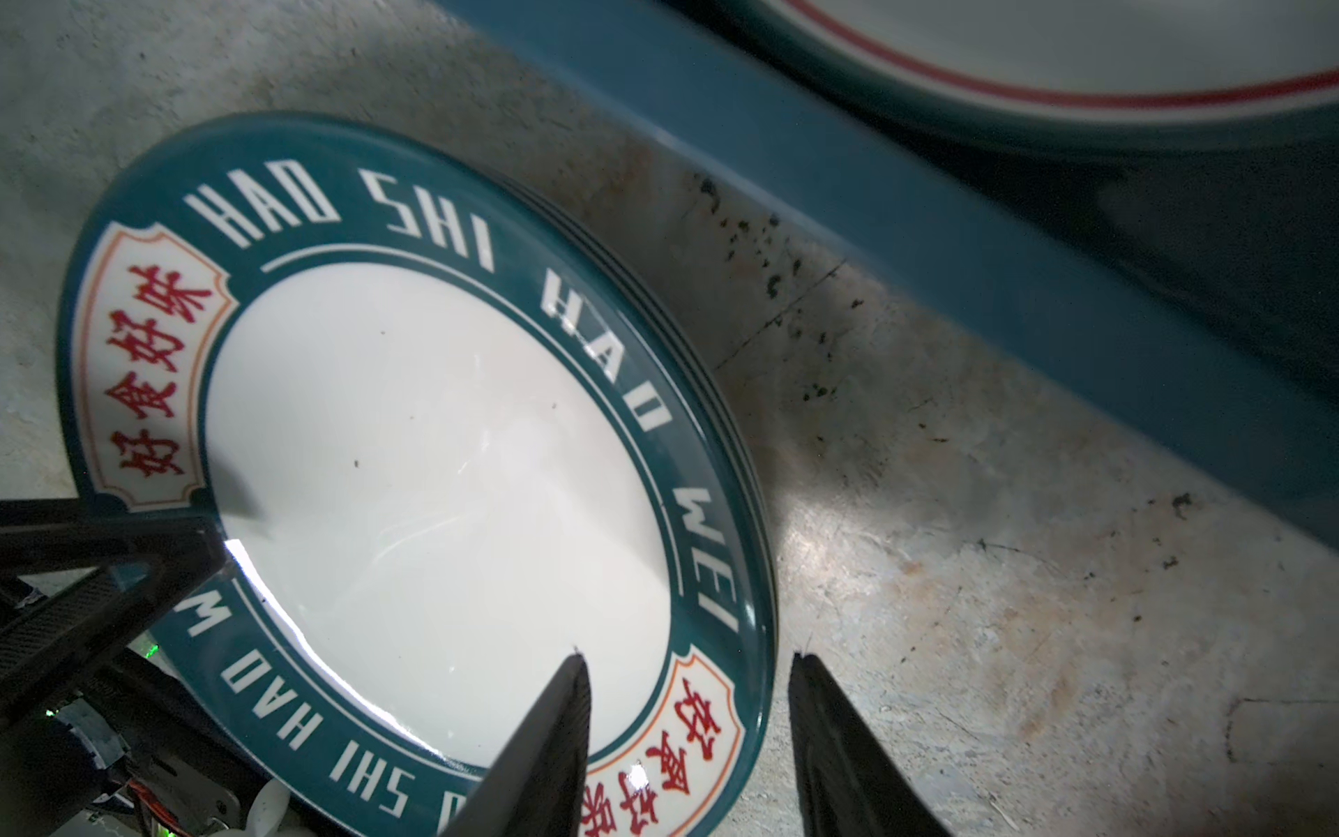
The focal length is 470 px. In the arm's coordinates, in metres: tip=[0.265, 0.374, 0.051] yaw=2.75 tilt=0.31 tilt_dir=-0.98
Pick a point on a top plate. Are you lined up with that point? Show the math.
Top plate: at (360, 364)
Spot straight below the gripper: (698, 631)
Gap right in the picture ≈ -0.091 m
Gap up in the picture ≈ 0.052 m
Picture right, in the arm's axes = (cos(yaw), sin(yaw)) = (cos(2.75), sin(2.75)) = (-0.924, 0.382)
Picture up, in the arm's axes = (-sin(yaw), cos(yaw)) = (-0.382, -0.924)
Move = gap right · picture right + gap up · picture up = -0.091 · (-0.924, 0.382) + 0.052 · (-0.382, -0.924) = (0.064, -0.083) m
New position = tip + move = (0.265, 0.374) + (0.064, -0.083) = (0.329, 0.291) m
Length of the move = √(0.064² + (-0.083)²) = 0.105 m
Lined up (within 0.02 m)? 0.105 ≥ 0.02, so no
